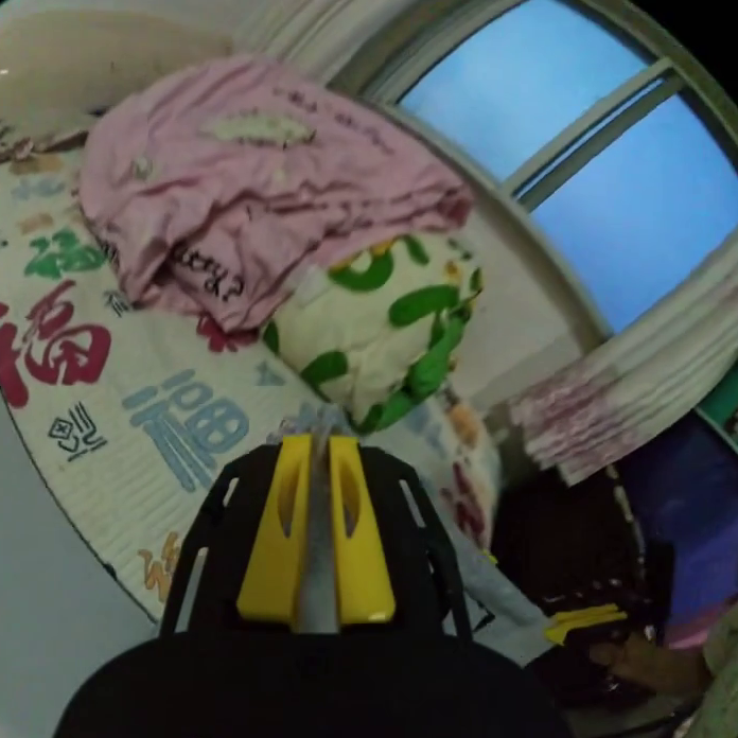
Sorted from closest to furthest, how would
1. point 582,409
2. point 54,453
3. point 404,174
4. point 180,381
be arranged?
1. point 54,453
2. point 180,381
3. point 404,174
4. point 582,409

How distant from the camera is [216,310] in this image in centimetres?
54.2

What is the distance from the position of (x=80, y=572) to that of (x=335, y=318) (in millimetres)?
590

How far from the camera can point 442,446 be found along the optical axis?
92.9 cm

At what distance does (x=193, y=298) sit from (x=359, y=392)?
40.0 cm

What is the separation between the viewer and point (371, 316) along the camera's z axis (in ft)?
1.998

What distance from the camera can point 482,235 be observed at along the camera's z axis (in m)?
1.132

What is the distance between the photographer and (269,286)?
582 millimetres

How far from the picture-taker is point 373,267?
643 mm

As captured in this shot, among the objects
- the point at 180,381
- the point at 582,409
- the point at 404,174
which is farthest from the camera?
the point at 582,409

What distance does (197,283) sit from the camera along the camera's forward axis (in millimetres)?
522

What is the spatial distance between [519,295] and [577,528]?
2.921ft

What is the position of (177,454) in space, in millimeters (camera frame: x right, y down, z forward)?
(-279, 116, 362)

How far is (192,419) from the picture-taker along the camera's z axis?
0.416 metres

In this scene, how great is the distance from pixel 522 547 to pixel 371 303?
942 millimetres

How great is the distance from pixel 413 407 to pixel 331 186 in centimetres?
66.7

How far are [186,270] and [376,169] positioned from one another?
50.5 cm

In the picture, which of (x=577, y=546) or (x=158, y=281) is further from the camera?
(x=577, y=546)

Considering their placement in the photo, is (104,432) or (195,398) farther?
(195,398)

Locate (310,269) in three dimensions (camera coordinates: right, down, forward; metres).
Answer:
(-0.117, -0.210, 0.607)

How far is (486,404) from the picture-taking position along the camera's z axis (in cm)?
134.2

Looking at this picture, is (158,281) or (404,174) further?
(404,174)

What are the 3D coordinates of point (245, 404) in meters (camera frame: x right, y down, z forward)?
(-0.224, 0.060, 0.508)
